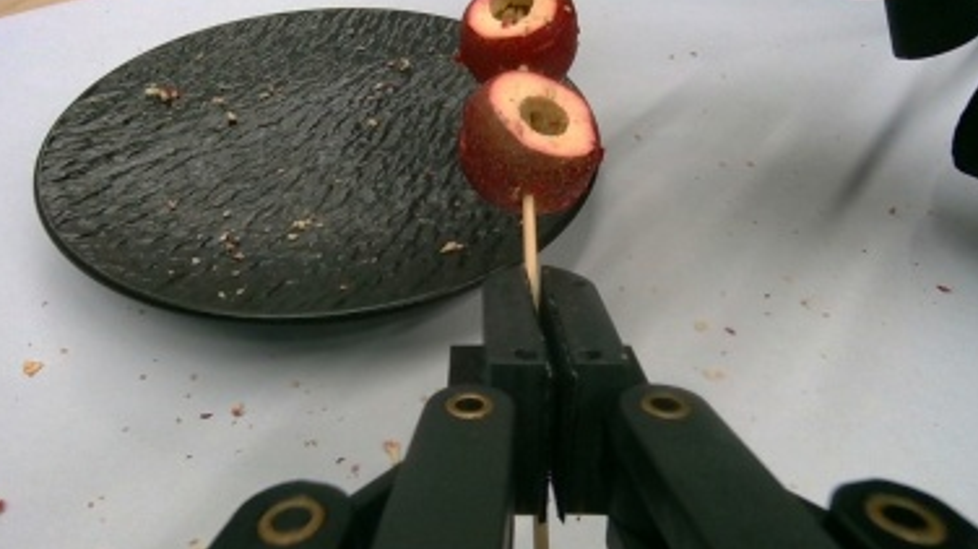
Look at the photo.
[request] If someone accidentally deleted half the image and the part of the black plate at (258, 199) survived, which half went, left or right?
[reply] Right.
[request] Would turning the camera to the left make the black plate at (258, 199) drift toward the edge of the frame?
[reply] No.
